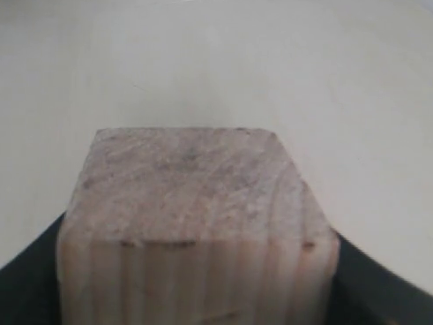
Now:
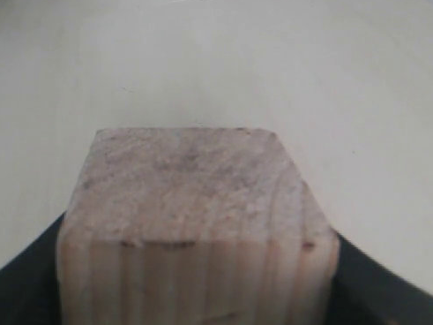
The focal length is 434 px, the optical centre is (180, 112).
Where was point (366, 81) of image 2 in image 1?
[371, 95]
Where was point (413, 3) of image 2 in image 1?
[421, 17]
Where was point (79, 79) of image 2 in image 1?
[89, 74]
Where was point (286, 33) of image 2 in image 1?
[294, 40]
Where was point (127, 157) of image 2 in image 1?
moved
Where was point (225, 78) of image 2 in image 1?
[233, 82]
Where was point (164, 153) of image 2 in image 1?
moved
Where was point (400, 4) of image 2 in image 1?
[409, 18]
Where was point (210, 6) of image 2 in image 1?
[220, 8]
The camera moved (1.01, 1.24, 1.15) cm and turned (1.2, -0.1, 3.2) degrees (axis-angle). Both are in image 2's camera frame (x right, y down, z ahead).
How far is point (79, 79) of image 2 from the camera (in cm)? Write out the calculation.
Match in image 1: (89, 74)
Lens distortion: small
Corrected for the turn = (89, 74) rotated by (-1.2, 0.1, -3.2) degrees = (88, 88)
Parallax in x = 88 - 79 = 9 px, too small to triangulate
Estimated depth ≈ 58.0 cm
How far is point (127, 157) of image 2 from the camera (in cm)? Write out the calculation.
Match in image 1: it moved, so can't triangulate
Estimated depth ≈ 9.7 cm
